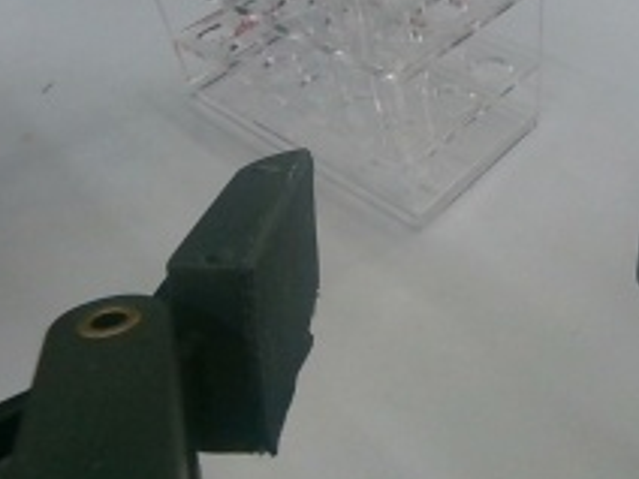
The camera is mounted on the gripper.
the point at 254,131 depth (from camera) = 310 mm
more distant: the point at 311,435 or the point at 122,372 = the point at 311,435
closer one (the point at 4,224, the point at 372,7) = the point at 372,7
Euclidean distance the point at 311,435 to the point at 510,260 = 92 mm
